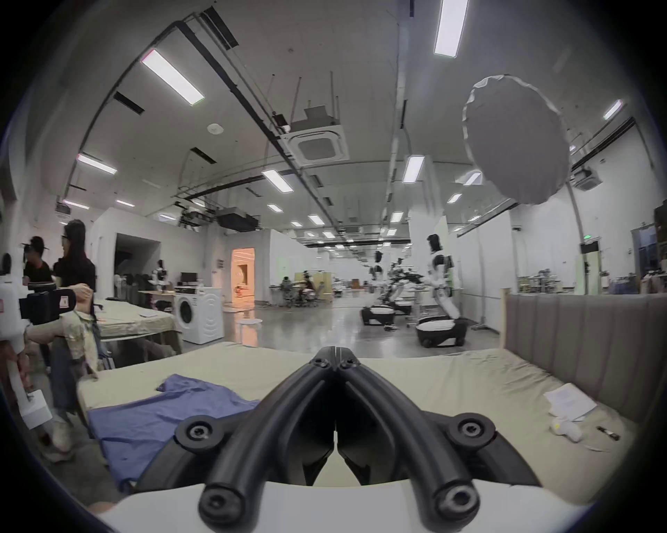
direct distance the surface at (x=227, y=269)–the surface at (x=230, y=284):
0.68 metres
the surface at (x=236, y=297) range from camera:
7.96 metres
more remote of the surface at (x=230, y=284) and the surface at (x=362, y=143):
The surface at (x=230, y=284)
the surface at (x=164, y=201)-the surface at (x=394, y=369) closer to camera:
The surface at (x=394, y=369)
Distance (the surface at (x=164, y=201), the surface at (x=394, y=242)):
11.19 metres
